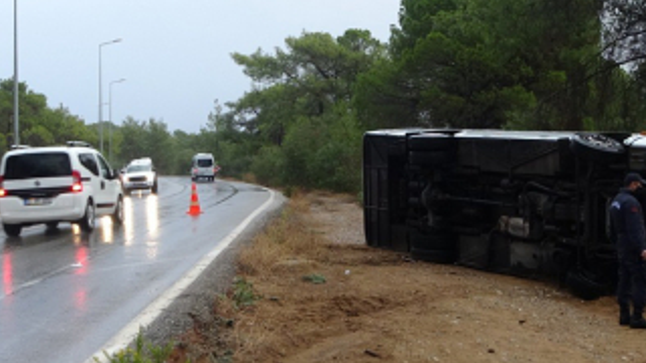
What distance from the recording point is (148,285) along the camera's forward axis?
1149cm

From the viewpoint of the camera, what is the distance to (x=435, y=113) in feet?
92.3

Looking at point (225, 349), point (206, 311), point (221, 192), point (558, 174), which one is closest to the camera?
point (225, 349)

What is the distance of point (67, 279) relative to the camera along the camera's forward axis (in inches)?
480

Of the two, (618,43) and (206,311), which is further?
(618,43)

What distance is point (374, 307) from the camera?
9767 mm

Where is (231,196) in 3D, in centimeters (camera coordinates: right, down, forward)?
(-423, 71, 4034)

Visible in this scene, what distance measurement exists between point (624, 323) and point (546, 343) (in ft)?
6.01

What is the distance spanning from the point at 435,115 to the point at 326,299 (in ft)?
61.1

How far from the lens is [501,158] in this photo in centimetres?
1233

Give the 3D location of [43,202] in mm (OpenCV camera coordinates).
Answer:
(-6013, 461, 18907)

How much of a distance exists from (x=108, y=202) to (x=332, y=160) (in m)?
23.8

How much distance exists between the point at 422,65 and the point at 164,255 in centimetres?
1529

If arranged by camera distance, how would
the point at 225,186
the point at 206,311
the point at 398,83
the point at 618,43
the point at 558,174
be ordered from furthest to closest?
the point at 225,186, the point at 398,83, the point at 618,43, the point at 558,174, the point at 206,311

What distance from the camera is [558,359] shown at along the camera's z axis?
7301 mm

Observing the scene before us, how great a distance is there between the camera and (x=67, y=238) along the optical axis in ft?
60.3

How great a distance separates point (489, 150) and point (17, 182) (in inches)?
433

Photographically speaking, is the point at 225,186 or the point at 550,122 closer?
the point at 550,122

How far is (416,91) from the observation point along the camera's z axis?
1144 inches

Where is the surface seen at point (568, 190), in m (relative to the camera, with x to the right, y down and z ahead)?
(3.21, 0.12, 11.36)

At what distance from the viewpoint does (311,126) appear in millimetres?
53453

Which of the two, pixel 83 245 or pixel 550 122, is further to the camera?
pixel 550 122

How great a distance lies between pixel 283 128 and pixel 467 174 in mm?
60037
